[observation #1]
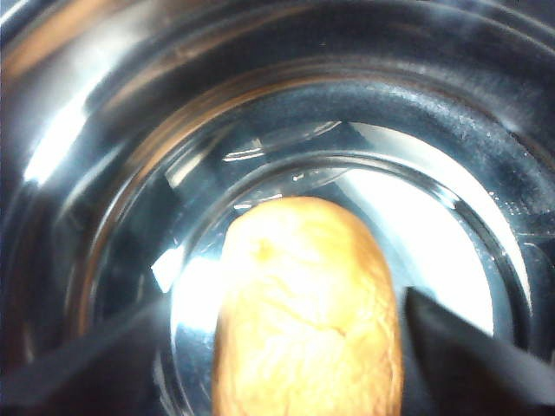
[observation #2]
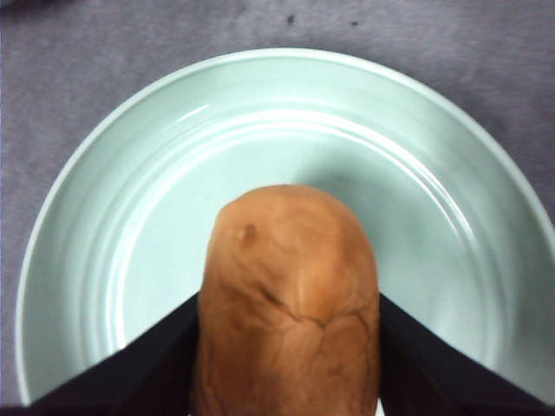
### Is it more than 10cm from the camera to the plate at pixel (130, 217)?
yes

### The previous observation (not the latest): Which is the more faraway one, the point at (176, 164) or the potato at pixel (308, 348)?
point at (176, 164)

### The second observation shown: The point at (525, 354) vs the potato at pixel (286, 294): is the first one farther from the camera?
yes

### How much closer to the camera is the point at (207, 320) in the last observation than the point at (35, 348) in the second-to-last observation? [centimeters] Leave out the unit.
2.1

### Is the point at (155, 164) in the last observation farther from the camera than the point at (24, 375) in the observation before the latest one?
yes

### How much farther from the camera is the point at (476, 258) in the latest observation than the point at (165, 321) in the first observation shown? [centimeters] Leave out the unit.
2.1

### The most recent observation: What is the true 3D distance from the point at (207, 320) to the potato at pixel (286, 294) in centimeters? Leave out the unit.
2.2

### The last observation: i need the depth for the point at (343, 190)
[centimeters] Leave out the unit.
15.4

